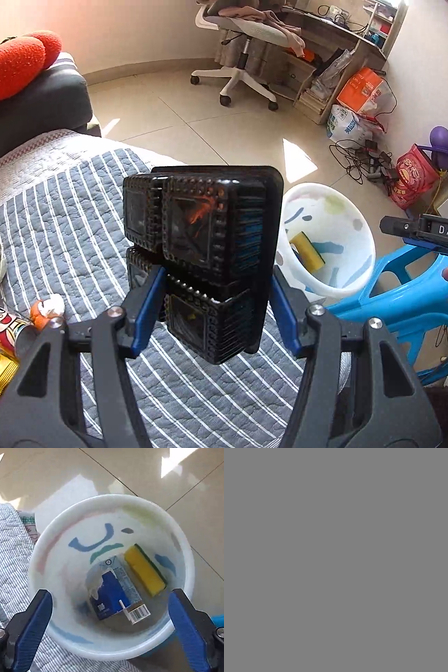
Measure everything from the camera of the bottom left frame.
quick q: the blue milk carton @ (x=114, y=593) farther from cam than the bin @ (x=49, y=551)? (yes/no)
yes
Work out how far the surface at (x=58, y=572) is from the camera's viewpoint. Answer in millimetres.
about 276 mm
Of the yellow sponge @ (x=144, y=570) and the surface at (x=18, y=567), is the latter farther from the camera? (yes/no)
no
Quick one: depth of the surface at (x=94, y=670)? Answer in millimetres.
about 235 mm
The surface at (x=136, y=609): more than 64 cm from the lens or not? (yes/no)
no
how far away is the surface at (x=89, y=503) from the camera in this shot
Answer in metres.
about 0.246 m
